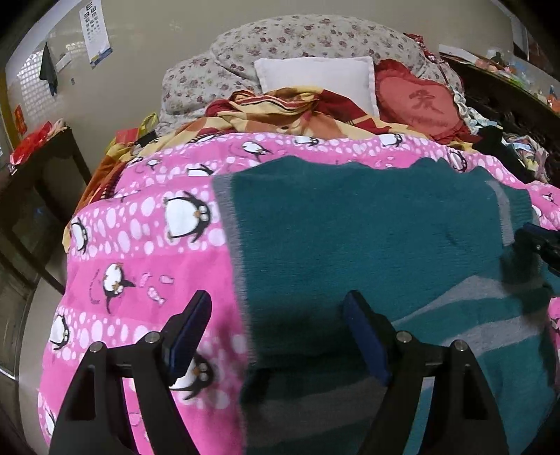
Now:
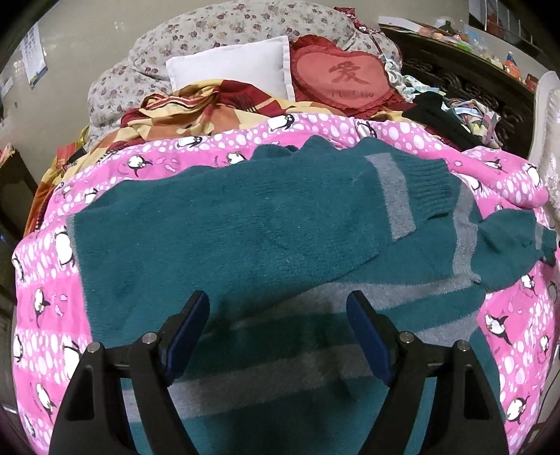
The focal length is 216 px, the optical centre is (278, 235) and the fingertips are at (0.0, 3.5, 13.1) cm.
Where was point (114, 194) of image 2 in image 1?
[282, 167]
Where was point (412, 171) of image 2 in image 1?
[512, 197]
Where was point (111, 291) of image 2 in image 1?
[288, 275]
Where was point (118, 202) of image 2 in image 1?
[293, 175]
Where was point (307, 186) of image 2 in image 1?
[464, 197]
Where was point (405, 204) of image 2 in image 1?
[509, 221]
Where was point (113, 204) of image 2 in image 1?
[285, 176]
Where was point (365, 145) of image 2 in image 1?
[478, 172]
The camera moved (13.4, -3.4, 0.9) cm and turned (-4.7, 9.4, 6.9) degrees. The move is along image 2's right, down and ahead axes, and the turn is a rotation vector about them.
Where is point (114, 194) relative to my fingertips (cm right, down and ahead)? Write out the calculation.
In image 1: (282, 167)
Lens distortion: too large to triangulate
Depth: about 17.4 cm
Right of the camera: about -17.0 cm
Down from the camera: about -4.2 cm
From the fingertips = (right, down, depth) - fingertips = (-17.0, -4.2, 17.4) - (0.0, 3.5, 13.1) = (-17.0, -7.7, 4.3) cm
Would closing now pinch that exact spot? no
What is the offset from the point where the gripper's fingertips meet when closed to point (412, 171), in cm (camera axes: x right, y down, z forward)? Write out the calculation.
In image 1: (512, 197)
Lens distortion: too large to triangulate
Depth: about 18.0 cm
Right of the camera: about 13.6 cm
Down from the camera: about -6.4 cm
From the fingertips = (right, down, depth) - fingertips = (13.6, -6.4, 18.0) - (0.0, 3.5, 13.1) = (13.6, -9.9, 4.9) cm
Would closing now pinch that exact spot? no
